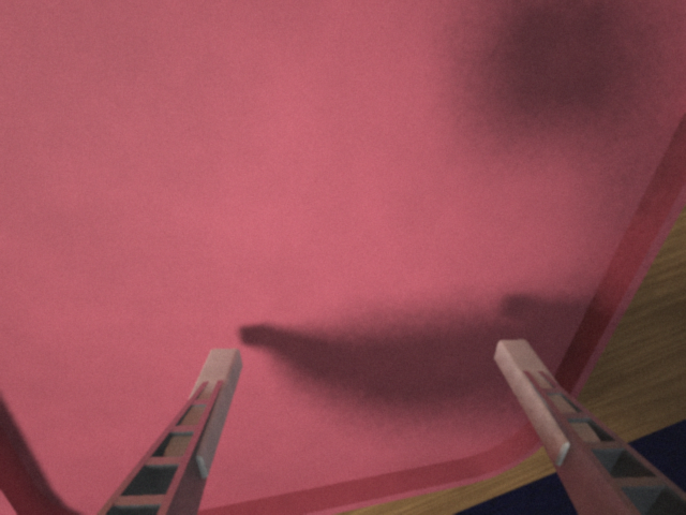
horizontal and vertical end effector correction for the tray at (318, 232): 0.017 metres left, then 0.037 metres up
horizontal and vertical end effector correction for the surface at (464, 406): 0.058 metres right, then 0.074 metres down
horizontal and vertical end effector correction for the surface at (302, 380): 0.026 metres left, then 0.033 metres down
